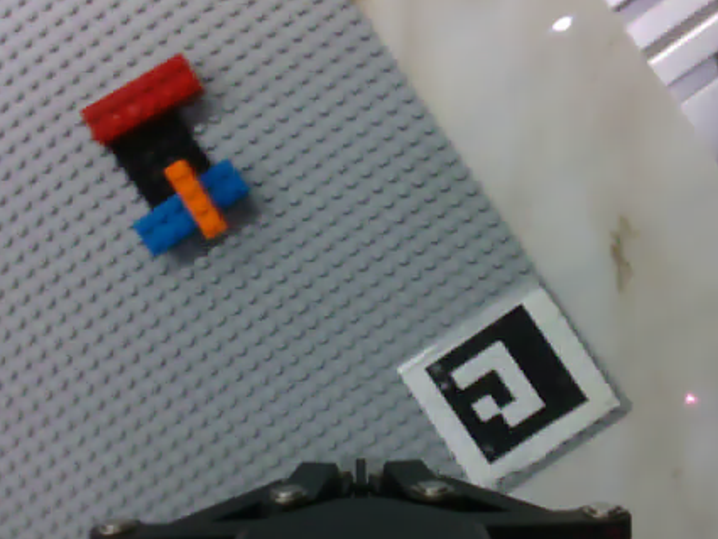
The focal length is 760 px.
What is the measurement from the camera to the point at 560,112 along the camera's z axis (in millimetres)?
323

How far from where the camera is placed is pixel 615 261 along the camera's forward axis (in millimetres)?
324

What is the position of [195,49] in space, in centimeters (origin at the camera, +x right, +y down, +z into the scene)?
(-7.0, -9.3, 32.6)

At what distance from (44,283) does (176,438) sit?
88 mm

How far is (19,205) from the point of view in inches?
13.08

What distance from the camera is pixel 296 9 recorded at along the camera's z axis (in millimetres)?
323

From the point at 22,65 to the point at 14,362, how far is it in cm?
12.8

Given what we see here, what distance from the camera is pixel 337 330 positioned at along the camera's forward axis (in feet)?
1.07

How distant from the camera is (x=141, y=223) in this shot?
12.67 inches

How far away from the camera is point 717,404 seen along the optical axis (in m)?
0.33

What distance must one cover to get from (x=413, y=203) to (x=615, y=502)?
155 mm

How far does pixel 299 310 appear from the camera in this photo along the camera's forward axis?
1.076 feet

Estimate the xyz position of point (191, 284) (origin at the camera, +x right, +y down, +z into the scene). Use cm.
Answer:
(-7.2, 0.7, 33.1)

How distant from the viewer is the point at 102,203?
0.33m

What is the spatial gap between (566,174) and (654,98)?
0.05m

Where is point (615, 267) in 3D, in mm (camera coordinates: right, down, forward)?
(110, -1, 324)

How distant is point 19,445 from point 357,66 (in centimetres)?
22.0

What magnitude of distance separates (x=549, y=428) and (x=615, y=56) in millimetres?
160
